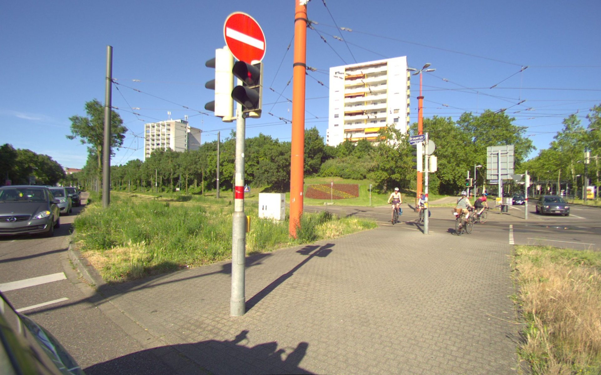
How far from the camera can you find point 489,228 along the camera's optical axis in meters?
14.6

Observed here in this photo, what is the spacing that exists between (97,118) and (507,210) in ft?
113

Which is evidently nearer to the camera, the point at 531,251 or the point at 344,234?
the point at 531,251

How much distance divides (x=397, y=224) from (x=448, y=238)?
5.68 m

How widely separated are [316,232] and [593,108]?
4353 cm

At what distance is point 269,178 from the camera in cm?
5140

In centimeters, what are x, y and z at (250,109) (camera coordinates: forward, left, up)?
(360, 52, 86)

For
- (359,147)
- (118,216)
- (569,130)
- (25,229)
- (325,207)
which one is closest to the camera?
(25,229)

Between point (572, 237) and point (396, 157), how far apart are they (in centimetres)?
3950

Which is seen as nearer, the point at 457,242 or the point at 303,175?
the point at 457,242

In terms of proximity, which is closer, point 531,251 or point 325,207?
point 531,251

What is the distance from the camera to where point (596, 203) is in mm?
40446

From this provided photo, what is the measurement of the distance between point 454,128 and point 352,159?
1093 inches

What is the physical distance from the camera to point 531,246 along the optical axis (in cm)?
836

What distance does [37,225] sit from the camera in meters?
9.38

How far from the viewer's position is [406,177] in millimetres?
48245

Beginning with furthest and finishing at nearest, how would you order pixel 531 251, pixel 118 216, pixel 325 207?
pixel 325 207, pixel 118 216, pixel 531 251

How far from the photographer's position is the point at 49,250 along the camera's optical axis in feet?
23.6

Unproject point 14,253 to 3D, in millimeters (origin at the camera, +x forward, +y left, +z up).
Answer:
(6822, 6148, -1427)

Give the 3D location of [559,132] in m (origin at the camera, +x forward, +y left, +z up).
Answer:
(50.69, -42.81, 8.53)

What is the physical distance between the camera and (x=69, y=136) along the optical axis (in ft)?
88.0

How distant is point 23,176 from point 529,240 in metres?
96.4

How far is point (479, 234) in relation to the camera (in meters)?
11.9
